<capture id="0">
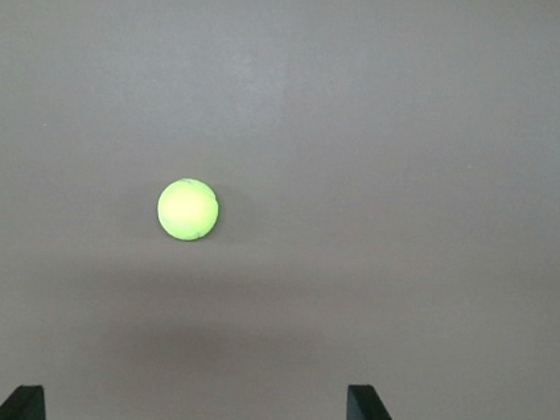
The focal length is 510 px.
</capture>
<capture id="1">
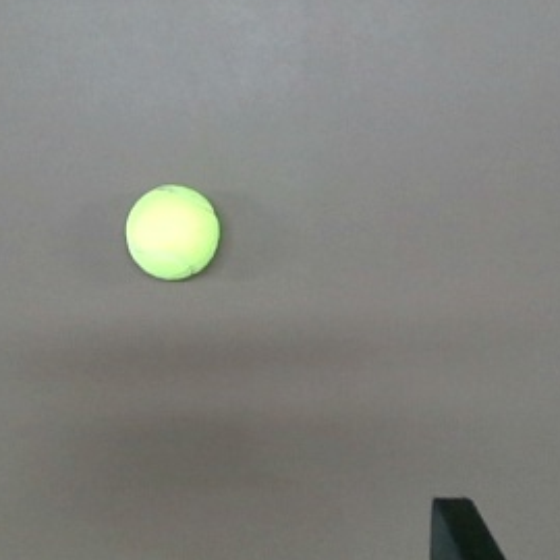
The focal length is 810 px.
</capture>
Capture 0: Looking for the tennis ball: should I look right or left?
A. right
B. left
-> B.
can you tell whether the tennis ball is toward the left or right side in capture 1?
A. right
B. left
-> B.
